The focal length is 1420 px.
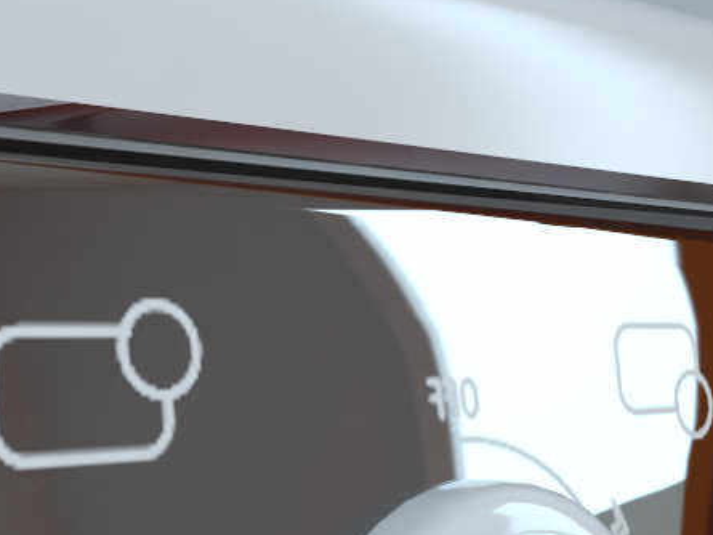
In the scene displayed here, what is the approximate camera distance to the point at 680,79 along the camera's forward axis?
0.70 feet

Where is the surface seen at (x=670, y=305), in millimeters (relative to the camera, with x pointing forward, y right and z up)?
(205, 46, -5)

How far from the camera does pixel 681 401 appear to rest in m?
0.20

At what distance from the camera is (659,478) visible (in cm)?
20

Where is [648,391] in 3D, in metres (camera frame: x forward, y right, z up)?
(0.20, 0.04, -0.02)

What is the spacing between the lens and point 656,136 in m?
0.21

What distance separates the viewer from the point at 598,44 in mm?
201

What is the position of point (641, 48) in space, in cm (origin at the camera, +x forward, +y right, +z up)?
(21, 4, 3)

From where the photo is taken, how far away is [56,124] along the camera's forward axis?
46cm

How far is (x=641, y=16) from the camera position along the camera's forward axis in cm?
21

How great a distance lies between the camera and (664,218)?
0.69 ft

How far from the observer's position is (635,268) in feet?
0.66
